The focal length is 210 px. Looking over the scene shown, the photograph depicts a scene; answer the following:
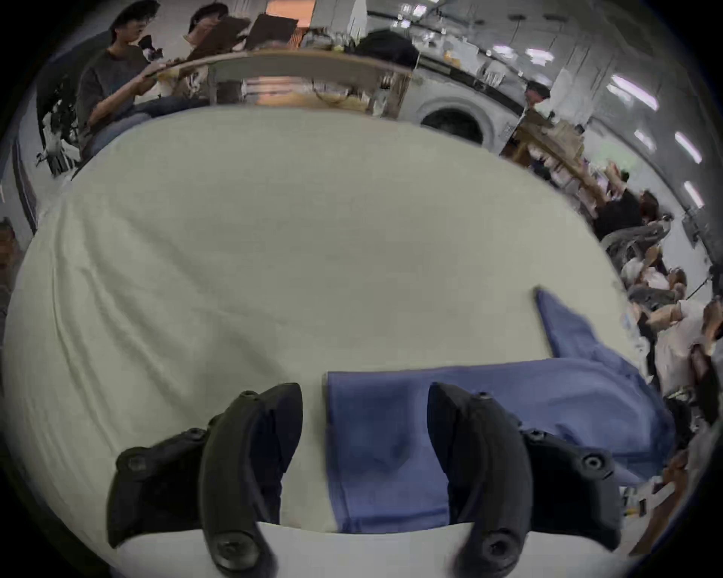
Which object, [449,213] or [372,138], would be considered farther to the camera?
[372,138]

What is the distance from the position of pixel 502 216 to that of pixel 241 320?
37.6 centimetres

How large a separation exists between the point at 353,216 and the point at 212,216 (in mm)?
141

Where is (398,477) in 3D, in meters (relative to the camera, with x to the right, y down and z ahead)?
(0.022, 0.111, 0.094)

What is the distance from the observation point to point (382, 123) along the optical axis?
1.425 ft

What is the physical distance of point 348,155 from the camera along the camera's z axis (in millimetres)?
280

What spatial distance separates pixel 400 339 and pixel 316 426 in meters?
0.079

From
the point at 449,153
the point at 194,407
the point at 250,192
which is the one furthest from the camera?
the point at 449,153

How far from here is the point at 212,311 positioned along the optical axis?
12.5cm

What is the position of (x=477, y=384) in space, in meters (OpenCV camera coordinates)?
(0.086, 0.070, 0.135)

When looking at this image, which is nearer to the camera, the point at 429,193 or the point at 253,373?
the point at 253,373

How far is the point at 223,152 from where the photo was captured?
0.235 meters

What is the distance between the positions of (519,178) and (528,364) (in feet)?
2.056

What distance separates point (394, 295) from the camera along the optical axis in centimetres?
16.3

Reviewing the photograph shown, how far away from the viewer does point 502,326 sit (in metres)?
0.171

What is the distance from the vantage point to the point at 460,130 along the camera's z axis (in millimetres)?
796

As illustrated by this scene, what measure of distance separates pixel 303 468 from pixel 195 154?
413 mm

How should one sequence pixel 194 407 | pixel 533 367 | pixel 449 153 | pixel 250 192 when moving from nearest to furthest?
pixel 194 407 → pixel 533 367 → pixel 250 192 → pixel 449 153

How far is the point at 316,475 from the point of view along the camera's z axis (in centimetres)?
9.0

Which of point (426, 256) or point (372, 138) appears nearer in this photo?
point (426, 256)

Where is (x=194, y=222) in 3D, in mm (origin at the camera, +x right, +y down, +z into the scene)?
(-161, -65, 160)

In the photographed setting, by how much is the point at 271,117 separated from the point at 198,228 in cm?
37.9

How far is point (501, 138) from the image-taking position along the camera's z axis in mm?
756
